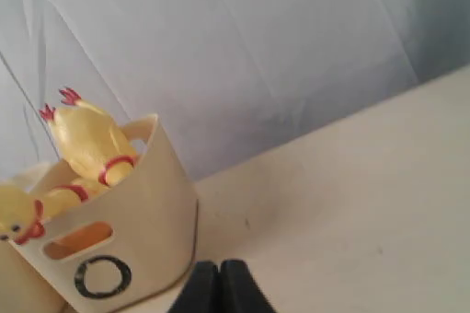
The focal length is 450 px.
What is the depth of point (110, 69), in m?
0.781
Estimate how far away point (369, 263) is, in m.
0.400
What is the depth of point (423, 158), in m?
0.497
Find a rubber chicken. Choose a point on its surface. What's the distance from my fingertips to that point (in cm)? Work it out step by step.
Where the fingertips would meet: at (217, 292), depth: about 12.0 cm
Rubber chicken: at (93, 144), depth: about 58.7 cm
Ahead = object depth - fingertip depth = 58.7 - 12.0 = 46.7 cm
Right of the fingertips: about -16.2 cm
Down from the fingertips: about -6.7 cm
Distance = sqrt(ahead^2 + right^2 + down^2) = sqrt(46.7^2 + (-16.2)^2 + (-6.7)^2) = 49.9 cm
